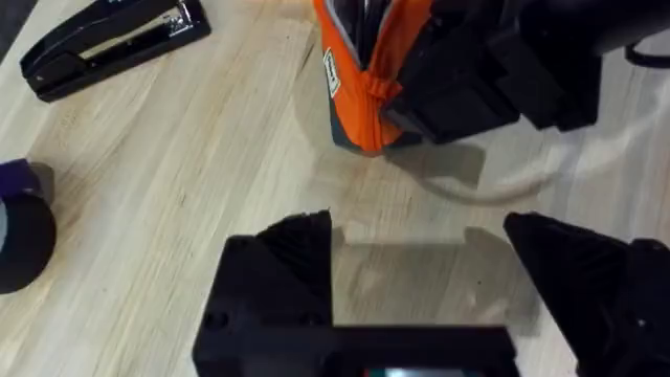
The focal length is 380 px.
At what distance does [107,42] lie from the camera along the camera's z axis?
0.367 m

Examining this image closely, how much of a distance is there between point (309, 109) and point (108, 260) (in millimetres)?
225

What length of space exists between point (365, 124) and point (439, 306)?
15.1 cm

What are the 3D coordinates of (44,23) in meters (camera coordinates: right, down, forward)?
(-0.310, -0.182, 0.410)

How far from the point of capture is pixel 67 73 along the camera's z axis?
370mm

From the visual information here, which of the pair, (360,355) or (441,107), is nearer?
(360,355)

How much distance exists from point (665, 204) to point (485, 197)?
132mm

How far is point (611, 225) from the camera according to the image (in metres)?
0.292

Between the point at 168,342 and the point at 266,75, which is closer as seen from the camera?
the point at 168,342

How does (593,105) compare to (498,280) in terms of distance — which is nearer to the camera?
(593,105)

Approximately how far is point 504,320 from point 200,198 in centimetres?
26.9

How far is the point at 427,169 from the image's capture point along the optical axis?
32.2 cm

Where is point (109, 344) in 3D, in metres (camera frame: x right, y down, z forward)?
(-0.188, 0.128, 0.322)

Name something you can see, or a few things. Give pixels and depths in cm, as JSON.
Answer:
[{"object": "black stapler", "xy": [109, 42], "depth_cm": 36.8}]

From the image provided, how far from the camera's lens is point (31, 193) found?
33.9 centimetres

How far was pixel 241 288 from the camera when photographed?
4.50 inches

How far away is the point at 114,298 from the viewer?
330mm

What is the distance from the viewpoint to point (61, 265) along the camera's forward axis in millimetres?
344
